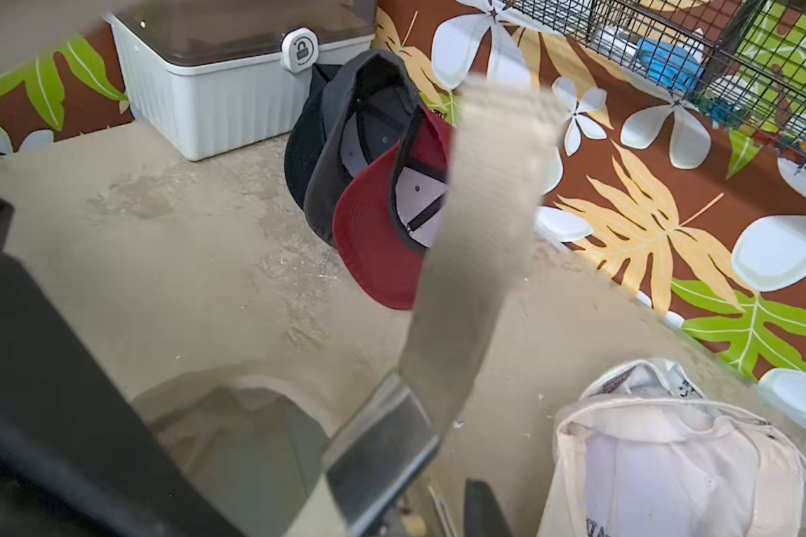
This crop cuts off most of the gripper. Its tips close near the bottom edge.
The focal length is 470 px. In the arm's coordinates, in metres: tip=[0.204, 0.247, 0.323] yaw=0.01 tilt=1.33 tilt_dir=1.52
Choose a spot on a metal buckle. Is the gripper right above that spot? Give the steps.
Metal buckle: at (380, 465)
Going straight down, the gripper lands at: (420, 514)
Offset right in the image ≈ -0.012 m
Offset up in the image ≈ -0.002 m
Image right, in the arm's axes = (cos(yaw), sin(yaw)) = (cos(0.01), sin(0.01)) = (1.000, 0.010)
Image up, in the arm's axes = (-sin(yaw), cos(yaw)) = (-0.010, 1.000)
Move = offset right · image right + offset up · image up = -0.012 · (1.000, 0.010) + (-0.002) · (-0.010, 1.000) = (-0.012, -0.002) m
Goal = tip + move = (0.204, 0.247) + (-0.012, -0.002) = (0.192, 0.245) m
Distance to move = √((-0.012)² + (-0.002)²) = 0.012 m
Lined up (within 0.02 m)? 0.012 < 0.02, so yes
